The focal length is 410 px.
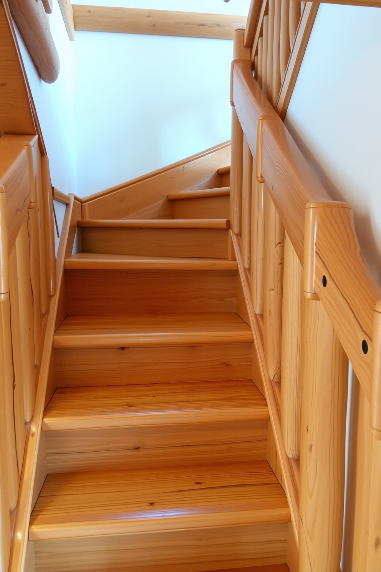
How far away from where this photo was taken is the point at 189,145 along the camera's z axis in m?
2.81

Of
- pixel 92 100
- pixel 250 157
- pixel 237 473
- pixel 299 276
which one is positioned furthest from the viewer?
pixel 92 100

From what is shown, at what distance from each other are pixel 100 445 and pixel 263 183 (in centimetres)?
93

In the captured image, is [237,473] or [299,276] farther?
[237,473]

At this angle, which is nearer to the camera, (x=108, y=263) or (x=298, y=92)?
(x=298, y=92)

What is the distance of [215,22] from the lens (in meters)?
2.77

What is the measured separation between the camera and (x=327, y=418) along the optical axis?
85cm

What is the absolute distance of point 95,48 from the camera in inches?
104

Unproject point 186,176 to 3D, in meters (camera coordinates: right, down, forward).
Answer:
(-0.03, -0.72, 2.69)

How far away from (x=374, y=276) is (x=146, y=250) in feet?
4.61

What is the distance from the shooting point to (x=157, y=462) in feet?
4.03

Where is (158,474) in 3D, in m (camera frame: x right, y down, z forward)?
(-0.09, 0.54, 1.17)

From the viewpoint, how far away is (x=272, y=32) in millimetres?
1281

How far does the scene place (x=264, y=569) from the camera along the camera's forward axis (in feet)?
3.60

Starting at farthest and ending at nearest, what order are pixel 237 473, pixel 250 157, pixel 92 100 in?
pixel 92 100 → pixel 250 157 → pixel 237 473

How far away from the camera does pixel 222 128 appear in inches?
113

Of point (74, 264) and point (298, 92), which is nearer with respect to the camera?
point (298, 92)

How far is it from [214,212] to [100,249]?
25.1 inches

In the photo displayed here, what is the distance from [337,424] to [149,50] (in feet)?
8.79

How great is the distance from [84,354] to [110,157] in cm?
170

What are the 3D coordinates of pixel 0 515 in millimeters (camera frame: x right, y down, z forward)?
(-407, 491, 875)

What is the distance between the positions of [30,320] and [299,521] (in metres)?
0.86

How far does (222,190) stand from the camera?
2.12 meters
